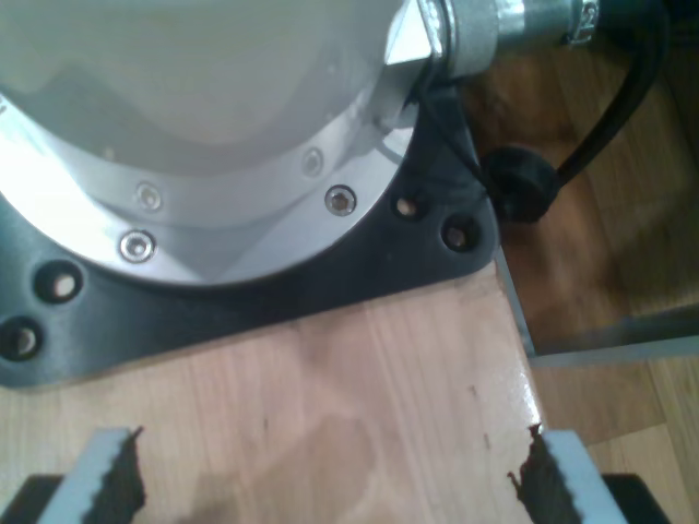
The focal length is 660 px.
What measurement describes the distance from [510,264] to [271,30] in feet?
3.208

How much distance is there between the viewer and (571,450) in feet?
0.388

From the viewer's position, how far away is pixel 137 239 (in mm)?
141

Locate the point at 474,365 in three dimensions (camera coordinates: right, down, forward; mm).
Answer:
(36, 29, 197)

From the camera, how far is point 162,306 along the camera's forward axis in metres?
0.168

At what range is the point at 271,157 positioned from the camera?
0.335 feet

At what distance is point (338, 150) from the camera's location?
0.118 m

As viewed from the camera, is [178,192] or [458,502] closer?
[178,192]

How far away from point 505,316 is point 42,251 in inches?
5.06

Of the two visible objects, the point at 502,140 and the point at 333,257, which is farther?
the point at 502,140

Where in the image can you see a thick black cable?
(624, 104)

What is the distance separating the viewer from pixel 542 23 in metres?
0.163

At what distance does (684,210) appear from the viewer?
1064 mm

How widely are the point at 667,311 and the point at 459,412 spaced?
3.145 feet

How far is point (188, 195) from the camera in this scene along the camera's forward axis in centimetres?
11.0

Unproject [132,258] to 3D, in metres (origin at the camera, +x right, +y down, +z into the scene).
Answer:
(-0.053, -0.002, 0.164)

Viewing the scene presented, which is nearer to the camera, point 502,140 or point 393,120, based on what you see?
point 393,120

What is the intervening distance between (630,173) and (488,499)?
98.5cm
